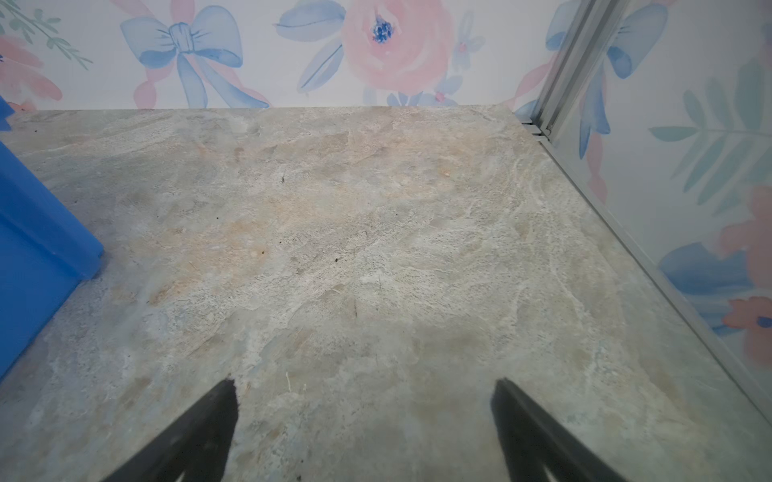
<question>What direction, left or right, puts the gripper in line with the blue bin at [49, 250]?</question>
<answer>left</answer>
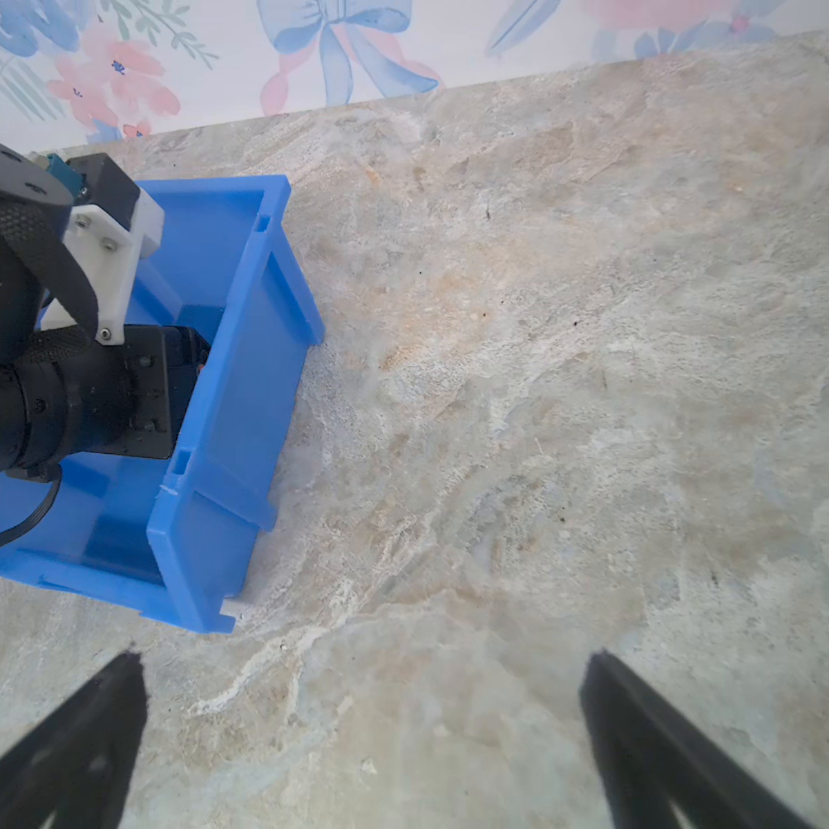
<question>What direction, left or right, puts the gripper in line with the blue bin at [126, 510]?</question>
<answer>left</answer>
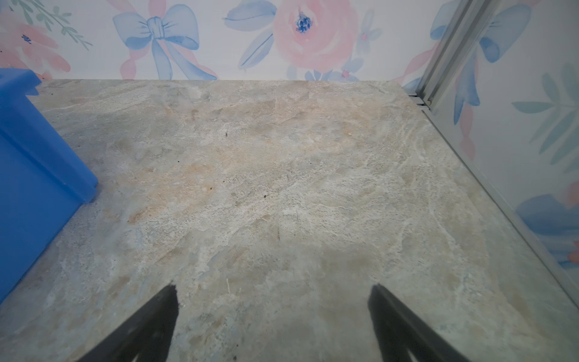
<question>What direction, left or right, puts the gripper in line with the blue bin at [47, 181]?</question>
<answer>left</answer>
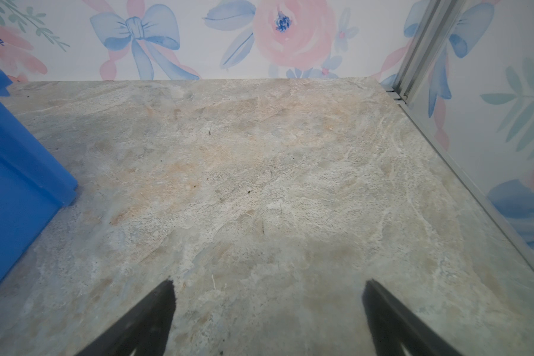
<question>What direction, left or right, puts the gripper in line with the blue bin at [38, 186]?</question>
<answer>left</answer>
